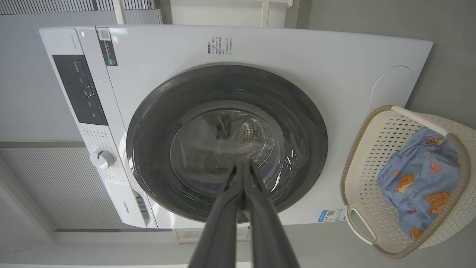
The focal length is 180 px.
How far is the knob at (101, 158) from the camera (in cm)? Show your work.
Actual size ≈ 5.0 cm
Edge pixels: (95, 150), (108, 167)
Size in pixels = sqrt((108 - 95)^2 + (167 - 150)^2) = 21 px
Depth = focal length * actual size / size in pixels = 180 * 5.0 / 21 = 42.9 cm
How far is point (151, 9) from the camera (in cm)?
93.8
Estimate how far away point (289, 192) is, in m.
0.49
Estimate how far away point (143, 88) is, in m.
0.36
